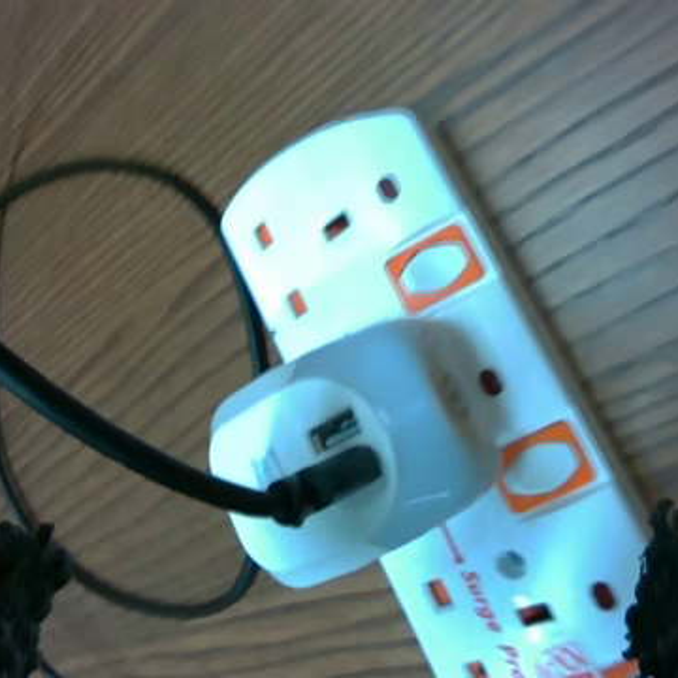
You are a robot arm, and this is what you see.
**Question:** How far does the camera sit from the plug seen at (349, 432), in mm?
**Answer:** 127

